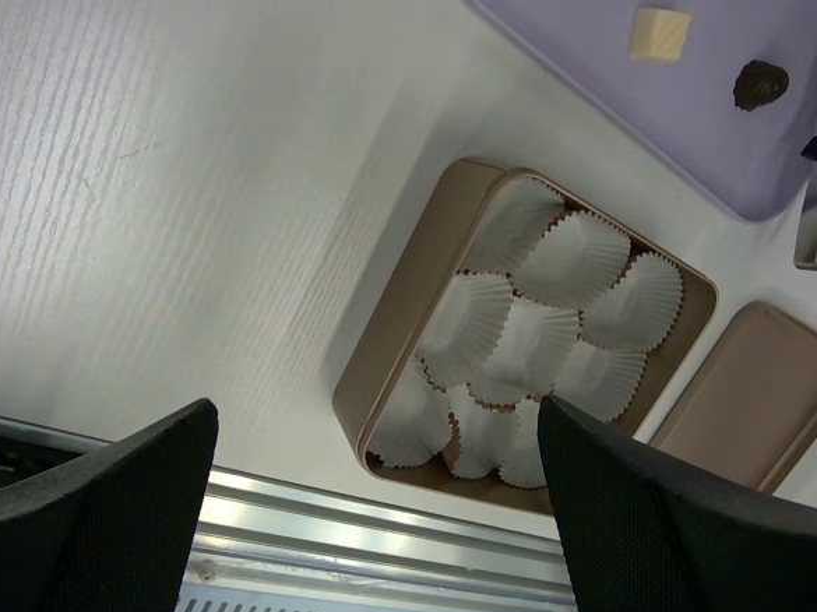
> If this photo were printed on thin paper and viewed through the back against a light, would the cream cube @ (x=659, y=28) appear to the right or left of the vacant paper cup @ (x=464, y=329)?
left
> If the cream cube @ (x=659, y=28) stays put and the vacant paper cup is nudged so they touch, which way is the vacant paper cup nudged, right or left, as the camera sees it?
right
